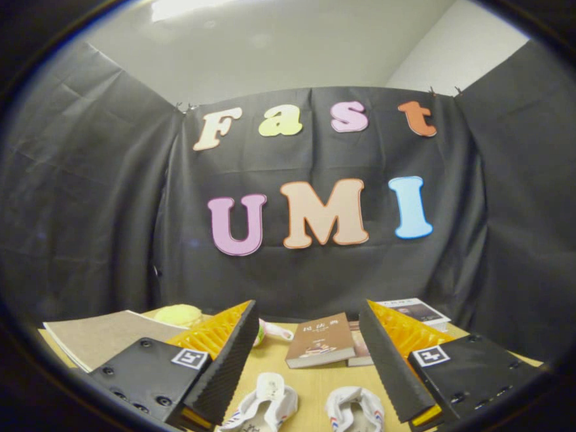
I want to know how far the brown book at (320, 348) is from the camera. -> Estimated at 42.3 centimeters.
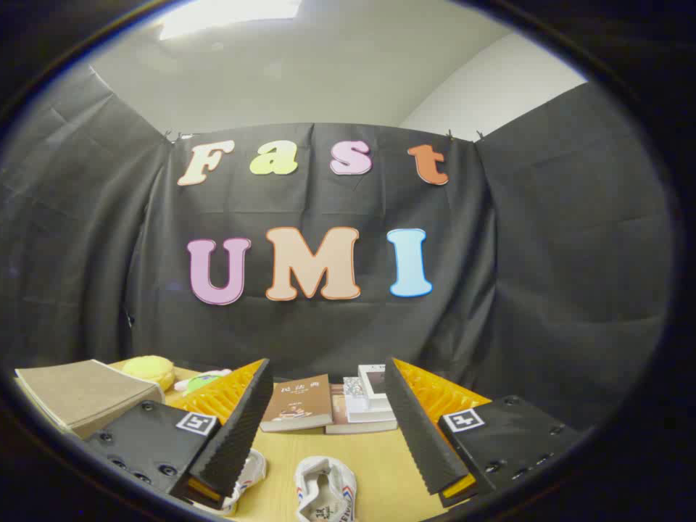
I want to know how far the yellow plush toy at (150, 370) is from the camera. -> Estimated at 41.2 centimeters.
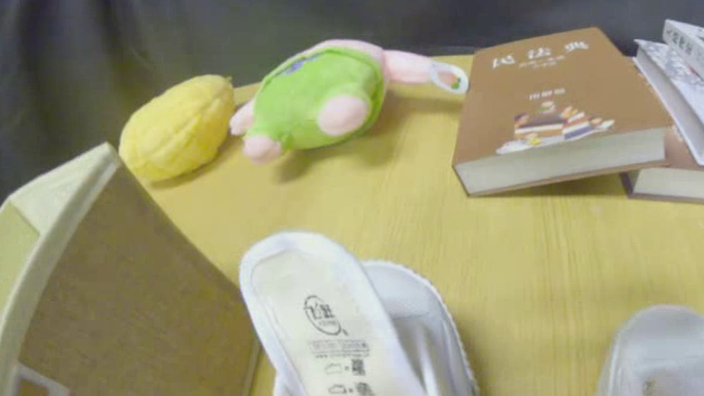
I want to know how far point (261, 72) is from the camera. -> Estimated at 82.2 centimeters.
